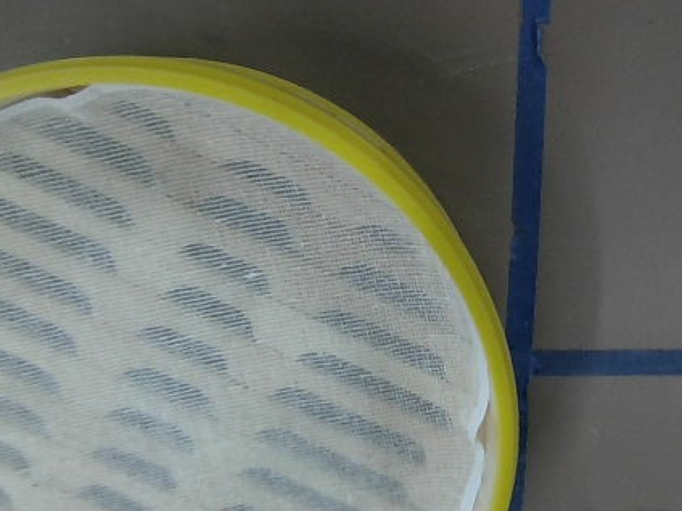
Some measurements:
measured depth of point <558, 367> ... 26.9 cm
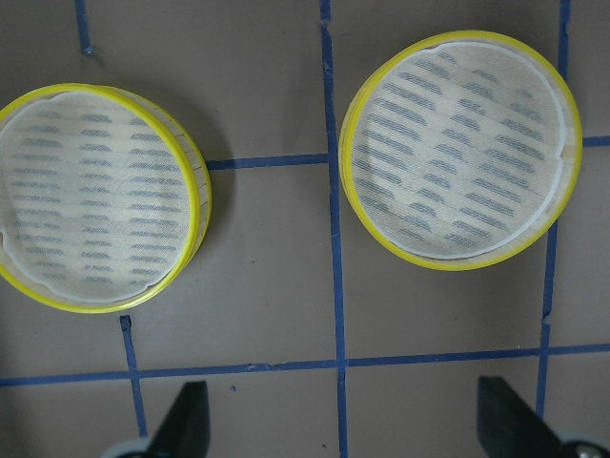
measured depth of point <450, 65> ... 42.5 cm
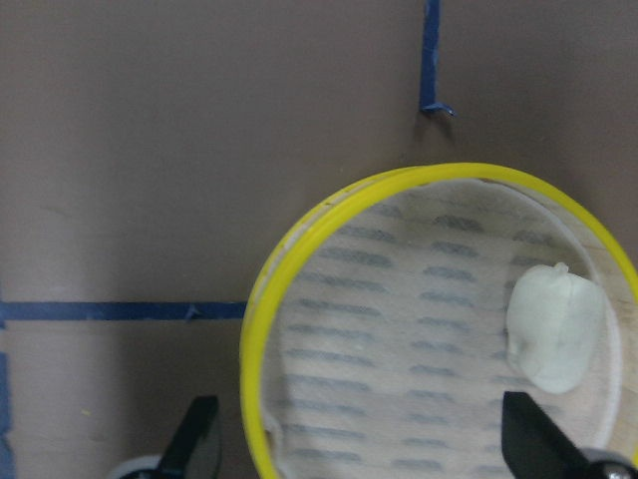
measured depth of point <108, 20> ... 24.6 cm
